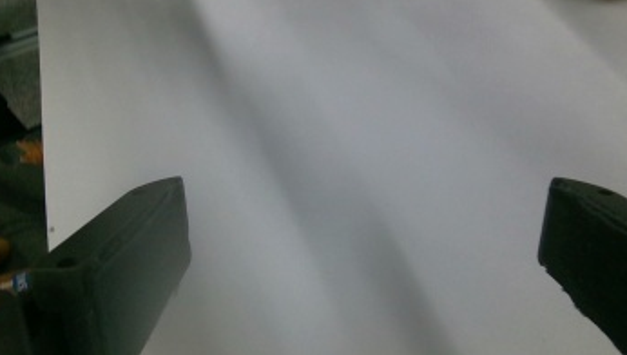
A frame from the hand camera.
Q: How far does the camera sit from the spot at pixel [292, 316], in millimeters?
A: 169 mm
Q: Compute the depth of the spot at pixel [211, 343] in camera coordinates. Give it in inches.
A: 6.6 in
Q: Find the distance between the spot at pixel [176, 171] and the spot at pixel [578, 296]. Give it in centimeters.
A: 17.9 cm
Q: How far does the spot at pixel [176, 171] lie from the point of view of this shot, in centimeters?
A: 20.5 cm
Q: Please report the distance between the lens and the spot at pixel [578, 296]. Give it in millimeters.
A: 82 mm
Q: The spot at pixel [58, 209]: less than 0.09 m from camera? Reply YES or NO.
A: NO
